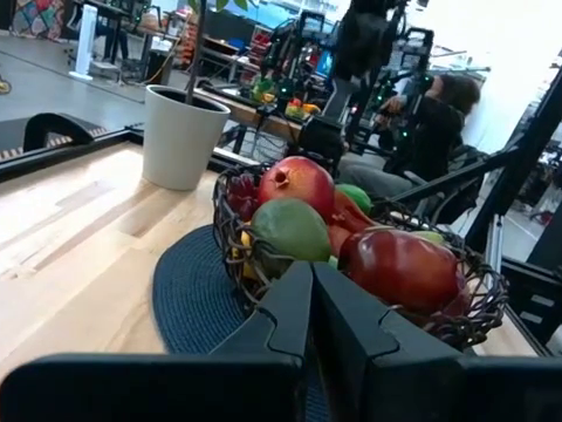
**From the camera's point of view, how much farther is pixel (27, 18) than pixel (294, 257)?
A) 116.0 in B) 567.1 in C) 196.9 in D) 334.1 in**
C

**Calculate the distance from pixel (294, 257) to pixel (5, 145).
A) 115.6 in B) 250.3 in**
A

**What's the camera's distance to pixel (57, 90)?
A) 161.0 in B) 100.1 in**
A

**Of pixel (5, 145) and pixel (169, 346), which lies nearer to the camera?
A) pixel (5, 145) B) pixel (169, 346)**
B

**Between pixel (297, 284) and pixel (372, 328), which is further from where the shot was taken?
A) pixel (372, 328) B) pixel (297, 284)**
B

